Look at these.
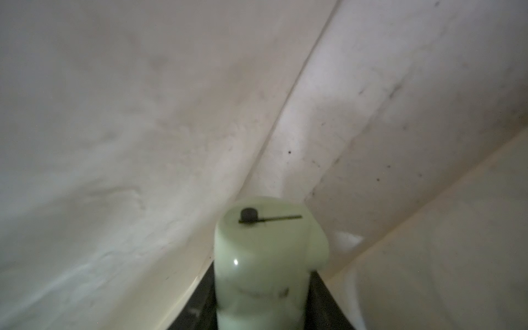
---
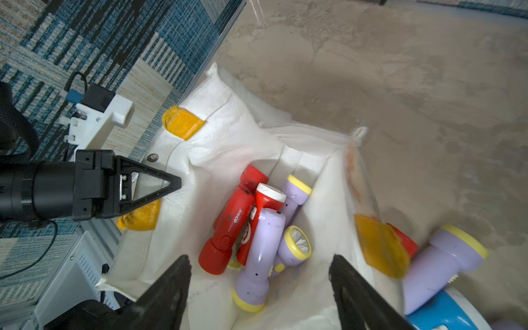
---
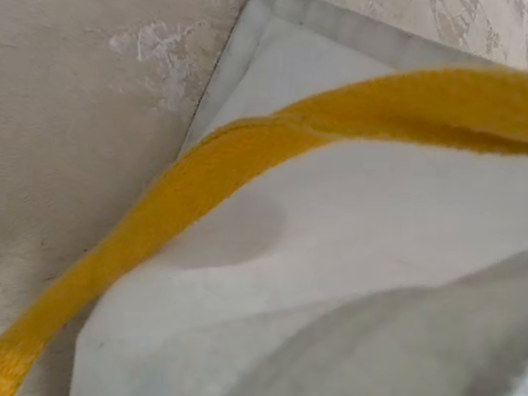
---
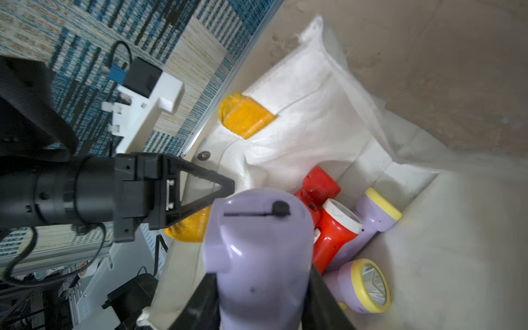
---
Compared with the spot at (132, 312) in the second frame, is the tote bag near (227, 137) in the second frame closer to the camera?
no

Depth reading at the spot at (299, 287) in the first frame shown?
7.5 centimetres

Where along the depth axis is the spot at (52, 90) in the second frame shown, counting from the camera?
35.2 centimetres

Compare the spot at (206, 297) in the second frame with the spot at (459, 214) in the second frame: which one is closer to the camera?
the spot at (206, 297) in the second frame

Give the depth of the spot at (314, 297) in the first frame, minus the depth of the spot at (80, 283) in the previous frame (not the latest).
-10.8 centimetres

